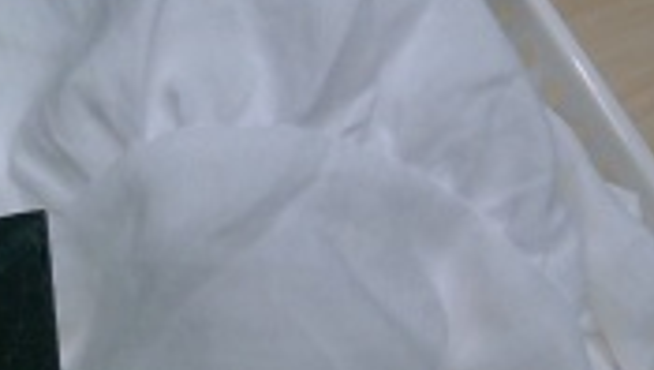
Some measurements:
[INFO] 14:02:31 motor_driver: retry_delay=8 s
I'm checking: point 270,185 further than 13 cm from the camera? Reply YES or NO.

YES.

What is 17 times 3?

51

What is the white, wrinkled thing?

It is a piece of gathered fabric.

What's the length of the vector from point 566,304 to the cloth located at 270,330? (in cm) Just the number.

7.1

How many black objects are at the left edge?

There is one black object at the left edge.

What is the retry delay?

8 s

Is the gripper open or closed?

Can't tell from this view

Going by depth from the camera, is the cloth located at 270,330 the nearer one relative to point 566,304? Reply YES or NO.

YES.

